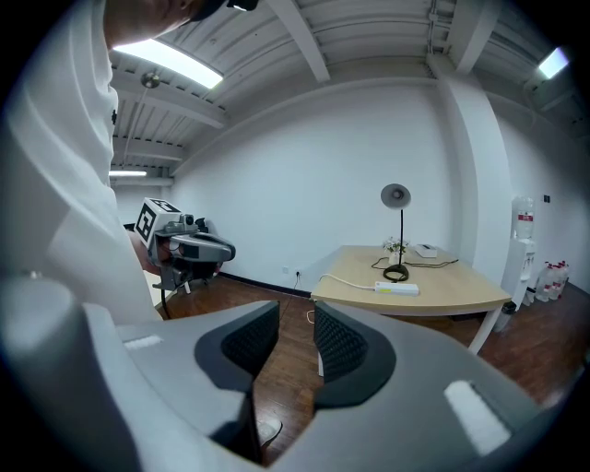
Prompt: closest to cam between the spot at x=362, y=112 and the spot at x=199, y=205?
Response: The spot at x=362, y=112 is closest.

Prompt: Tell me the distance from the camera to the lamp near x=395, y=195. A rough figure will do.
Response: 571 mm.

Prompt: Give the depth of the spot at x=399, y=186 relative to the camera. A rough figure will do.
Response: 532 mm or so.

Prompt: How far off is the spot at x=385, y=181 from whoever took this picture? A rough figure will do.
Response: Somewhere near 1121 mm.

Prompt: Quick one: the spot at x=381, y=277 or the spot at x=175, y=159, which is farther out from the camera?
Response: The spot at x=175, y=159 is farther.

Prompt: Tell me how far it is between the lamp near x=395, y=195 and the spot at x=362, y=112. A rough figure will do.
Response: Roughly 1199 mm.

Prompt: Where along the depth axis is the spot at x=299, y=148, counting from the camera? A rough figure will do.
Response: Depth: 1433 mm.

